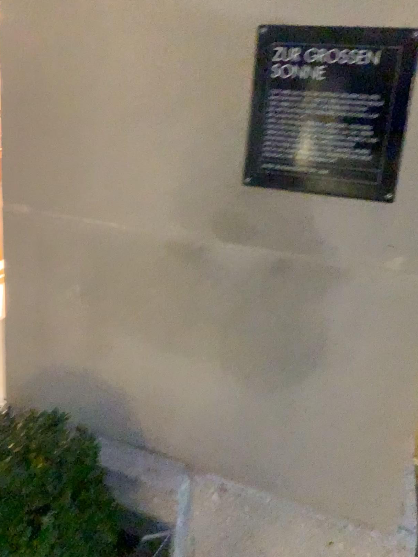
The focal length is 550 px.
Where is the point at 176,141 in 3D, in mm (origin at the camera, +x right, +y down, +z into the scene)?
(-65, -271, 1090)

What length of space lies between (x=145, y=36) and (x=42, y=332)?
0.71 m

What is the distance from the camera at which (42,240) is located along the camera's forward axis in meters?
1.26

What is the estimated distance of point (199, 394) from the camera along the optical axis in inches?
47.0

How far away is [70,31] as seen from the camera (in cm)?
112

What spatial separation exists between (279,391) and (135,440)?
392 mm

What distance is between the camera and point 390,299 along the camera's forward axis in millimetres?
992

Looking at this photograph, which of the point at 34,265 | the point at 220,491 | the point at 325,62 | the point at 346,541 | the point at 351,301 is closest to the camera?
the point at 325,62

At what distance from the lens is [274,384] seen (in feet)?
3.68

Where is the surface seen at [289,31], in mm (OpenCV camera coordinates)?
(141, -431, 956)

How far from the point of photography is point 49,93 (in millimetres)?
1170

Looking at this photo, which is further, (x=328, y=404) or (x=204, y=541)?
(x=204, y=541)

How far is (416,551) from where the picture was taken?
2025mm

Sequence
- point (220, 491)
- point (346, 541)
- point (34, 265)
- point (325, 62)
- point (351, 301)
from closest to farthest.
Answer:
point (325, 62)
point (351, 301)
point (346, 541)
point (220, 491)
point (34, 265)

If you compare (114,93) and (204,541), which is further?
(204,541)

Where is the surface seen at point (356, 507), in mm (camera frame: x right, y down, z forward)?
(301, 467, 1109)

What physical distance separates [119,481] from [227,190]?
66 centimetres

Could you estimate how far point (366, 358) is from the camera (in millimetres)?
1033

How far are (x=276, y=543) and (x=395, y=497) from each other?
28 cm

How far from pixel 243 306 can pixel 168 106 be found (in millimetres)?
425

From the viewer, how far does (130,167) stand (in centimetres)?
115

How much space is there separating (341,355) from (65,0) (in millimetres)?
897

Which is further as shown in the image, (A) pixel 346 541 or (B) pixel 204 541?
(B) pixel 204 541
